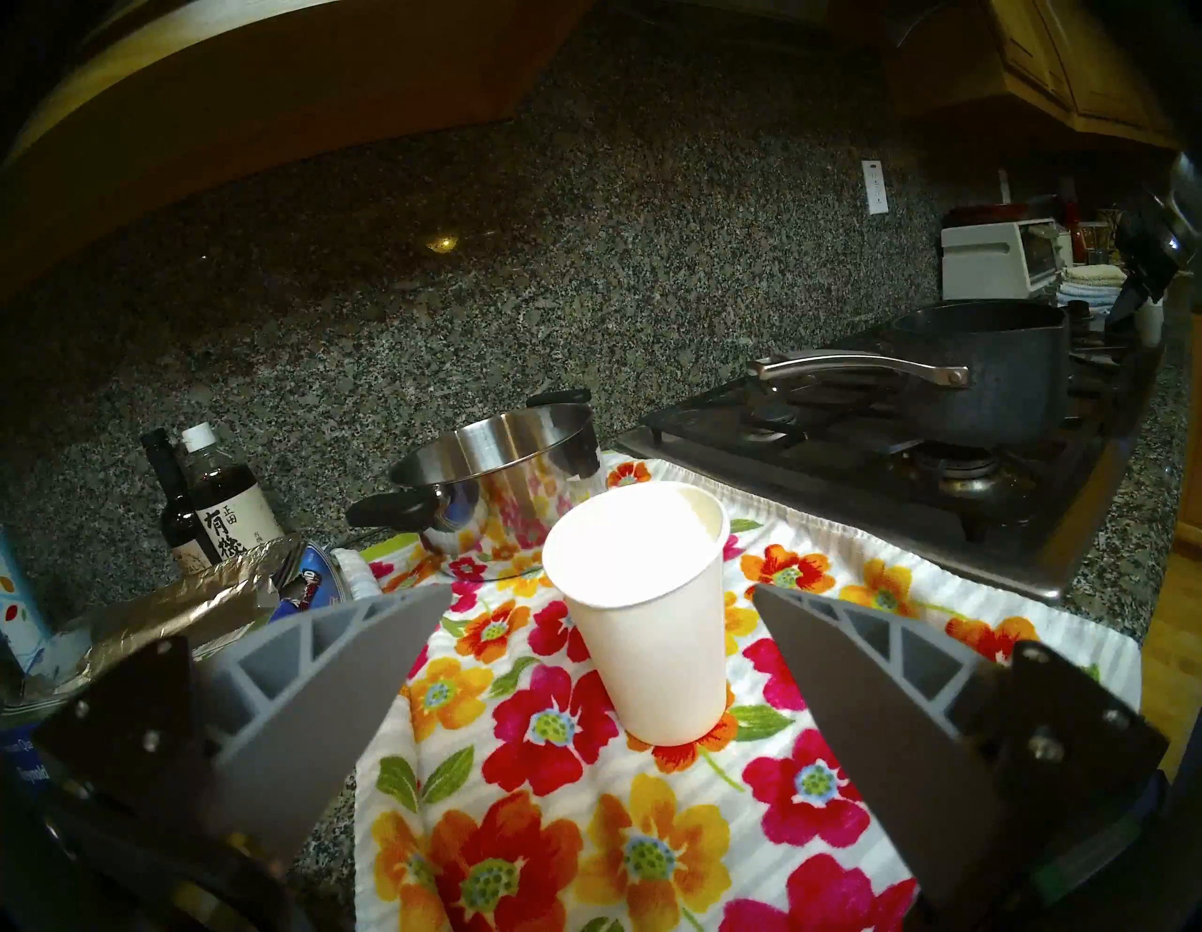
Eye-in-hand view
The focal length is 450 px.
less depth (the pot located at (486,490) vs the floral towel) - The floral towel
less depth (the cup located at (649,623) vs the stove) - The cup
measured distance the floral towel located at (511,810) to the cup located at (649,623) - 12.2 cm
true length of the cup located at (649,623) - 12.3 cm
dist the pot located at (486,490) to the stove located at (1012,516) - 35.9 cm
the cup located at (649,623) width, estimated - 6.6 cm
